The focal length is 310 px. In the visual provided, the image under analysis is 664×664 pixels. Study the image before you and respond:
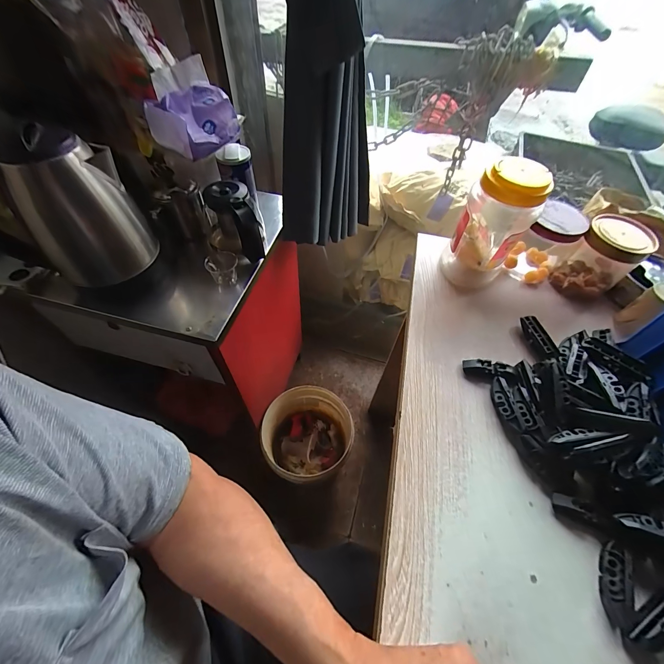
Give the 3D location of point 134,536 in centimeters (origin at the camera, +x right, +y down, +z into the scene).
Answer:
(-17.7, 18.3, 27.6)

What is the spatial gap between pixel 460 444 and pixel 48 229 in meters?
0.60

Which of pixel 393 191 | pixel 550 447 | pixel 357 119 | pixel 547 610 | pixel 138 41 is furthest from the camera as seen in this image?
pixel 393 191

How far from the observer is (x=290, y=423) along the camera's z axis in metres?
1.06

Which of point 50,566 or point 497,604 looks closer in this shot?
point 50,566

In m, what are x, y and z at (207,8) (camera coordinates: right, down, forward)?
(-0.189, -0.492, 0.468)

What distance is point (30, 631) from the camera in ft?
0.54

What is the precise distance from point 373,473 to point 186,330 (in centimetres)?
78.9

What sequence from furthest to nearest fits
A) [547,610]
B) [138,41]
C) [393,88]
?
[393,88] > [138,41] > [547,610]

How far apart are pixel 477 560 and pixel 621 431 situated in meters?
0.20

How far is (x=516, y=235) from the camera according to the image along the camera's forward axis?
428mm

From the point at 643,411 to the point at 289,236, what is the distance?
61.9cm

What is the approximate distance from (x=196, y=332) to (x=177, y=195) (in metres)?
0.26

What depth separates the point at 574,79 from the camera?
2.100ft

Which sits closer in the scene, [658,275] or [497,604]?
[497,604]

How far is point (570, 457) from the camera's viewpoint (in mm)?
323

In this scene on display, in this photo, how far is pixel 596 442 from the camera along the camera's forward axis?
1.046ft

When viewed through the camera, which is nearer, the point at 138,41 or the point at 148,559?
the point at 148,559

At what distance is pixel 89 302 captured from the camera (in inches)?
20.01

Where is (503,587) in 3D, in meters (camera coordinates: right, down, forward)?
(0.160, 0.239, 0.288)

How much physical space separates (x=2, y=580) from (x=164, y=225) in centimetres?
55.6

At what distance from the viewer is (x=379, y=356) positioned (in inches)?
49.42

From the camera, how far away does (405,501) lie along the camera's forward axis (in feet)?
1.06
